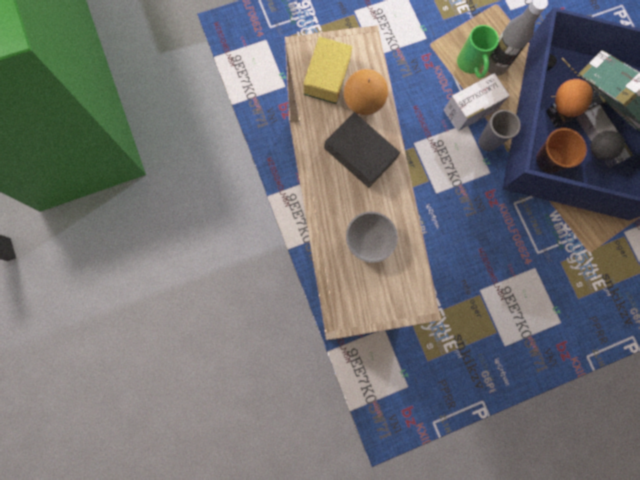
As the crow flies, the sponge @ (327,70) to the ball @ (607,145) is 0.683 meters.
The actual distance between the mug @ (474,56) and pixel (466,352) is close to 0.665 meters.
From the lens, the box @ (476,102) is about 1.137 meters away.
